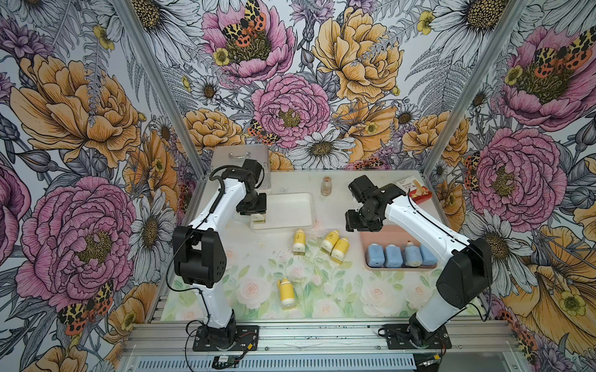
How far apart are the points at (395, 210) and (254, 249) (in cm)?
62.9
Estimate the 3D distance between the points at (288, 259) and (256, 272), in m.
0.129
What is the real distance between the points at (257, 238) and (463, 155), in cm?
93.6
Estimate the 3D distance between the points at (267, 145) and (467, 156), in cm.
87.5
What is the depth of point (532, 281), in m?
0.702
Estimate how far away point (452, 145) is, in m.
1.070
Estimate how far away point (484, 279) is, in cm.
48.4
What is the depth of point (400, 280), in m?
0.877
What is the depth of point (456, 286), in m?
0.461
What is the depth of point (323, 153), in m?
1.194
